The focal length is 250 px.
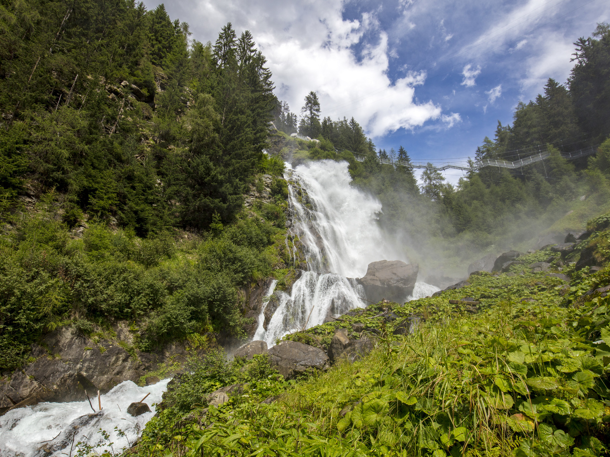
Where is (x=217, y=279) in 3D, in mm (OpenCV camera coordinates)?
(-3922, 2334, 11560)

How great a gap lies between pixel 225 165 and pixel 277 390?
53.3 ft

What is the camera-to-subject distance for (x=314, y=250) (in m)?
18.9

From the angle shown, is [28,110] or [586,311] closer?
[586,311]

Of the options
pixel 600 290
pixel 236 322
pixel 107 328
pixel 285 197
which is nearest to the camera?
pixel 600 290

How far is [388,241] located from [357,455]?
28.0 metres

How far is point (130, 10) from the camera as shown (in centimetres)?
2149

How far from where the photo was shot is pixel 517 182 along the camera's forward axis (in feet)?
102

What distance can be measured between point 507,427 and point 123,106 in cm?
2285

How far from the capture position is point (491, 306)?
23.0 ft

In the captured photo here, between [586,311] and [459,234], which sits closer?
[586,311]

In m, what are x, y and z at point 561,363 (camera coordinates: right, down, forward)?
(1.95, 1.02, 1.77)

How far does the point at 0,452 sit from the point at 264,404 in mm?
7658

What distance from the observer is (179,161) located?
16.9 m

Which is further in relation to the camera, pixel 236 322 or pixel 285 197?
pixel 285 197

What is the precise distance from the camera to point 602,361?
159 centimetres

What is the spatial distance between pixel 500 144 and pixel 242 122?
42.7m

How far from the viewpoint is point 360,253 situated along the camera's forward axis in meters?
23.1

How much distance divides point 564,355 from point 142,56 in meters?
28.2

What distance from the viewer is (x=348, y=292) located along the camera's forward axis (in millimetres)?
14819

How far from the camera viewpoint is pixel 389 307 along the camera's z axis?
391 inches

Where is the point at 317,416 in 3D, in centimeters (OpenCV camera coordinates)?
(16, 220, 290)

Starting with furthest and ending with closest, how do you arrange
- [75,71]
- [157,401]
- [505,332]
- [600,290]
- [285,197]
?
1. [285,197]
2. [75,71]
3. [157,401]
4. [600,290]
5. [505,332]
